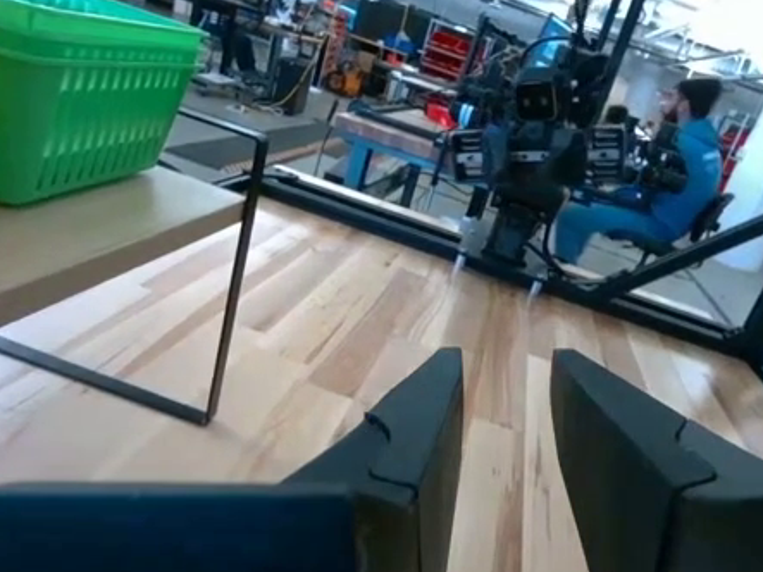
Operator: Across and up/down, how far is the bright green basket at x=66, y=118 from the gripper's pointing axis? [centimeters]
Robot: 14.9 left, then 4.2 up
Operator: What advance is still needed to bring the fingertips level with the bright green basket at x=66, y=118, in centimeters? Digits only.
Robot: 10.2
